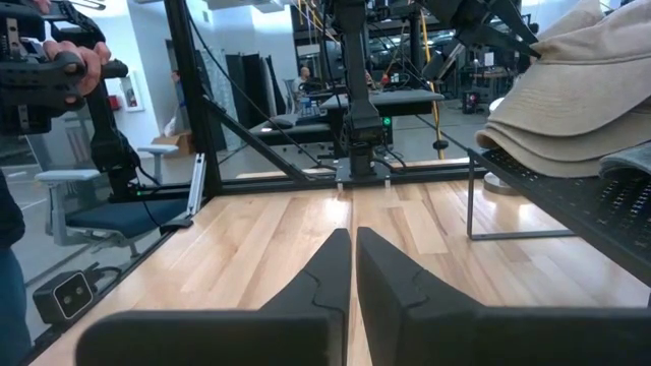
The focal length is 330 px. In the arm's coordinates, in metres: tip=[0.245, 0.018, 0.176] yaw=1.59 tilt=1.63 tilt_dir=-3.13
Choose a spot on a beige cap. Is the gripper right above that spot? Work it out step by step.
Beige cap: pixel (569, 112)
Spot straight below the gripper: below the picture
Gap right in the picture ≈ 0.235 m
Gap up in the picture ≈ 0.232 m
Picture right, in the arm's axes = (cos(yaw), sin(yaw)) = (cos(1.59), sin(1.59)) = (-0.019, 1.000)
Picture up, in the arm's axes = (-sin(yaw), cos(yaw)) = (-1.000, -0.019)
Move = gap right × picture right + gap up × picture up = 0.235 × (-0.019, 1.000) + 0.232 × (-1.000, -0.019) = (-0.236, 0.231) m
New position = tip + move = (0.245, 0.018) + (-0.236, 0.231) = (0.009, 0.249) m
Length of the move = √((-0.236)² + 0.231²) = 0.330 m
Lined up (within 0.02 m)? 0.330 ≥ 0.02, so no
